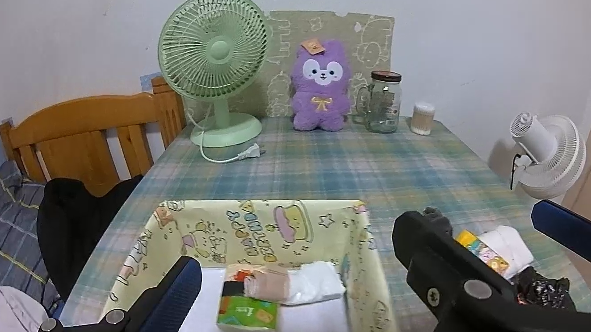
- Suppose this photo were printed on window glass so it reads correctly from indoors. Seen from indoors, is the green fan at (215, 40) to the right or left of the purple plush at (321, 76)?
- left
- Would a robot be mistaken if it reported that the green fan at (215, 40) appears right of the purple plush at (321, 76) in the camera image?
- yes
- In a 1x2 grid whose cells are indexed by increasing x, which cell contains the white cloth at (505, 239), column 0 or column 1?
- column 1
